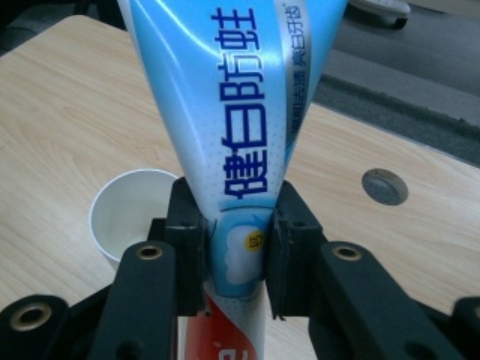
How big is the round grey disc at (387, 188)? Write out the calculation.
Actual size ≈ 5.0 cm
Edge pixels: (363, 176), (405, 197)
Size in pixels = √((405 − 363)² + (197 − 176)²) = 47 px
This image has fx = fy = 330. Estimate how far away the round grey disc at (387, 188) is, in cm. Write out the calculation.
Distance = focal length × actual size / size in pixels = 330 × 5.0 / 47 = 35.1 cm
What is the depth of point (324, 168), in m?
0.372
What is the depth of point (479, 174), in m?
0.372
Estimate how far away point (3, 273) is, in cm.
29.9
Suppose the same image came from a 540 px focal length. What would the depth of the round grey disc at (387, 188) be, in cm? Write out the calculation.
Distance = focal length × actual size / size in pixels = 540 × 5.0 / 47 = 57.4 cm
